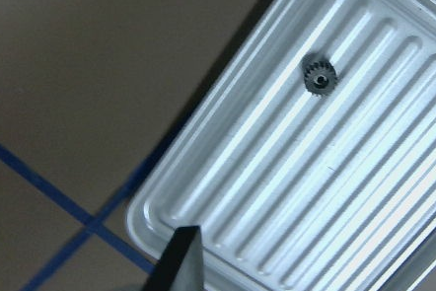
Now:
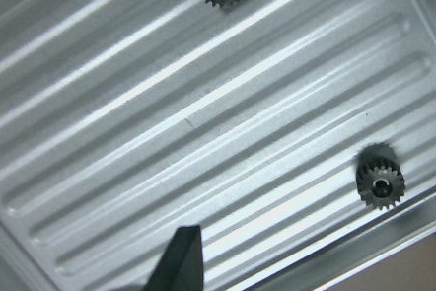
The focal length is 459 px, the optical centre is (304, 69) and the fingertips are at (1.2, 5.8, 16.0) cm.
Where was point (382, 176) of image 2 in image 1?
out of view
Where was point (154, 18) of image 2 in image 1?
[287, 114]
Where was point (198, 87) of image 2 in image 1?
[328, 144]
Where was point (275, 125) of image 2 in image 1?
[384, 150]
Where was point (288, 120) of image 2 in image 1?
[391, 144]
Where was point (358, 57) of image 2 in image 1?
[420, 89]
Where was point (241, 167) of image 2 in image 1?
[372, 183]
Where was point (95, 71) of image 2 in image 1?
[264, 158]
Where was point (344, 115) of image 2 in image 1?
[426, 128]
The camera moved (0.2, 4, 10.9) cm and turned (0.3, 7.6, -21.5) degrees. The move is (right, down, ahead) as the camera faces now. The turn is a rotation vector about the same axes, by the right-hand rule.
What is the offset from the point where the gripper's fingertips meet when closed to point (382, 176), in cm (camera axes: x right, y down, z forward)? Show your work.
In image 1: out of view, so can't triangulate
Depth by eye: about 20.7 cm
Right of the camera = (x - centre x) * depth / focal length = (382 - 304) * 20.7 / 459 = 3.5 cm
Down from the camera = (y - centre y) * depth / focal length = (176 - 69) * 20.7 / 459 = 4.8 cm
From the fingertips = (right, down, depth) - fingertips = (3.5, 4.8, 20.7) - (1.2, 5.8, 16.0) = (2.3, -1.0, 4.7) cm
If I closed now, would that point be between the fingertips? no
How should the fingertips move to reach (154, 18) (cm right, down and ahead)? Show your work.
In image 1: (287, 114)
Lens distortion: small
Without the rotation = (287, 114) rotated by (-0.3, -7.6, 21.5) degrees = (211, 96)
Shift in y = 96 - 18 = 78 px
Pixels from centre = 96 - 69 = 27 px
Depth = (focal length * move down - pixels from centre * move ahead) / shift = (459 * 4 - 27 * 10.9) / 78 = (1836 - 294.3) / 78 = 1541.7 / 78 = 19.8 cm
Right of the camera = (x - centre x) * depth / focal length = (154 - 304) * 19.8 / 459 = -6.5 cm
Down from the camera = (y - centre y) * depth / focal length = (18 - 69) * 19.8 / 459 = -2.2 cm
From the fingertips = (right, down, depth) - fingertips = (-6.5, -2.2, 19.8) - (1.2, 5.8, 16.0) = (-7.7, -8.0, 3.8) cm
If I closed now, would that point be between the fingertips? no
